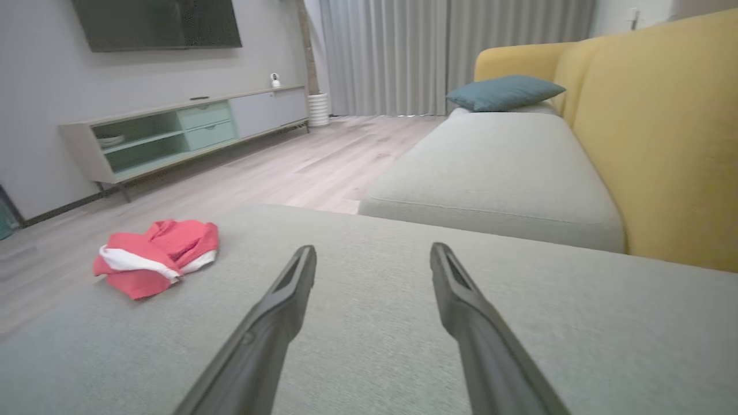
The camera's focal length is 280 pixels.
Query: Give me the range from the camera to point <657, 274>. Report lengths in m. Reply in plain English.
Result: Roughly 0.32 m from the viewpoint.
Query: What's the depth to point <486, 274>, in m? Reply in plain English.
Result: I'd estimate 0.34 m.
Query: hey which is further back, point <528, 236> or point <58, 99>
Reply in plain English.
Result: Point <58, 99> is further.
